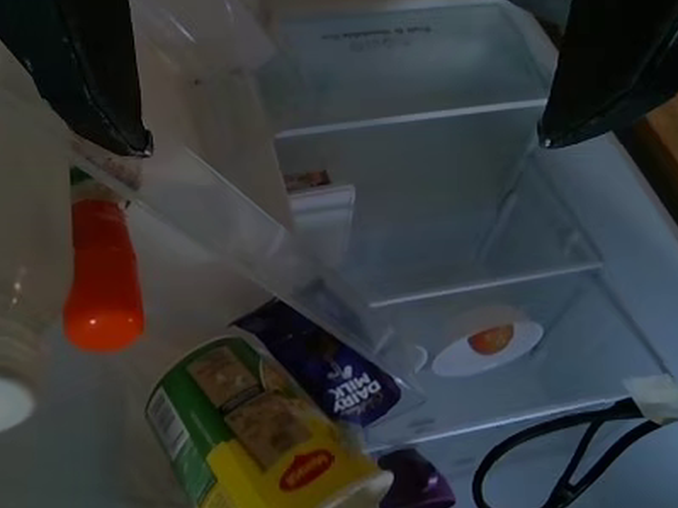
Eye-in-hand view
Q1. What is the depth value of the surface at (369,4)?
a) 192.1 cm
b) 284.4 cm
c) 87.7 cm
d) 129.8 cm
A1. c)

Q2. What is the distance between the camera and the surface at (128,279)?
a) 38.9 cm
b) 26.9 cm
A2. b)

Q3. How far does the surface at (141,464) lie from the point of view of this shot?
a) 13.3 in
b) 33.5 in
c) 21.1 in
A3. a)

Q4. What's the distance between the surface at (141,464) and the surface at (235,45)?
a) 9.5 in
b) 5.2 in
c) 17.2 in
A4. c)

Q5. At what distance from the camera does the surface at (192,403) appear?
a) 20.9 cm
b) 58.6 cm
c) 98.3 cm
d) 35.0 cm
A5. d)

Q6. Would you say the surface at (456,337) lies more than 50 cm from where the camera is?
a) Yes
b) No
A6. a)

